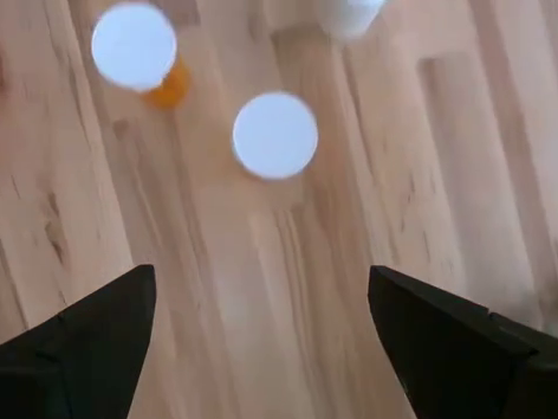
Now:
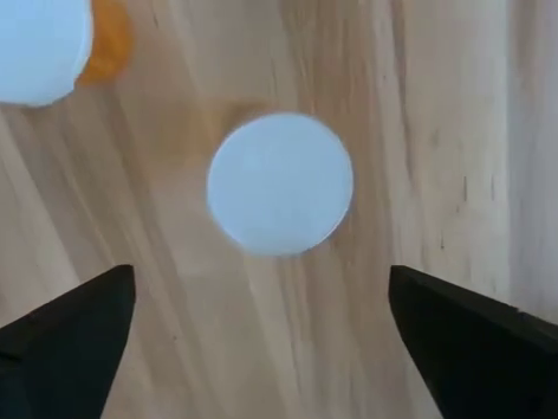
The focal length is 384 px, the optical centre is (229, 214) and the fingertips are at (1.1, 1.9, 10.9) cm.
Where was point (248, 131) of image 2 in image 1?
[256, 103]
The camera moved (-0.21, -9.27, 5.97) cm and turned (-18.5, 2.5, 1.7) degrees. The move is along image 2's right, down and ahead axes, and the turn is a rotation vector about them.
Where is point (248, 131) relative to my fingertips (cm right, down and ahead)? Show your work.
In image 1: (256, 103)
Lens distortion: small
Corrected for the turn = (256, 103) rotated by (18.5, -2.5, -1.7) degrees = (236, -51)
Parallax in y = -51 - 131 = -182 px
Pixels from centre = -51 - 214 = -265 px
Depth = (focal length · move down - pixels from centre · move ahead) / parallax = (384 · (-9.27) - (-265) · 5.97) / (-182) = (-3559.68 - (-1582.05)) / (-182) = -1977.63 / (-182) = 10.9 cm
Right of the camera = (x - centre x) · depth / focal length = (248 - 229) · 10.9 / 384 = 0.5 cm
Down from the camera = (y - centre y) · depth / focal length = (131 - 214) · 10.9 / 384 = -2.4 cm
Offset = (right, down, depth) - fingertips = (0.5, -2.4, 10.9) - (1.1, 1.9, 10.9) = (-0.6, -4.3, 0.0) cm
Would the fingertips close on that exact spot? no
